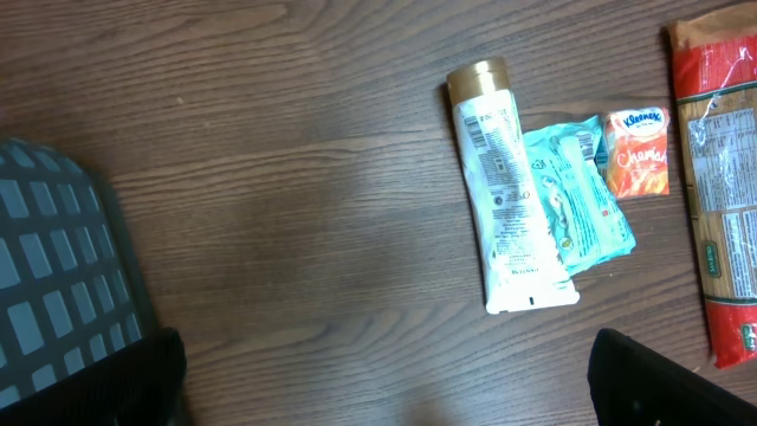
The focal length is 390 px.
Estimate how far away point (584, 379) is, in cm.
8.8
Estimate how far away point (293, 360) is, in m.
0.353
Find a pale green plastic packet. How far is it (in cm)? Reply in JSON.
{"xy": [593, 234], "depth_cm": 31.8}
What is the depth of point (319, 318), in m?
0.350
